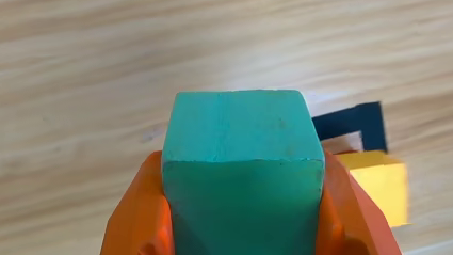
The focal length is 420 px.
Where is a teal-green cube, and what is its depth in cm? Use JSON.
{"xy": [242, 166], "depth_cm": 11.3}
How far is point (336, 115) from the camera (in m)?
0.32
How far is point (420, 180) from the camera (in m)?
0.34
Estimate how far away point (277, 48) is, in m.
0.31
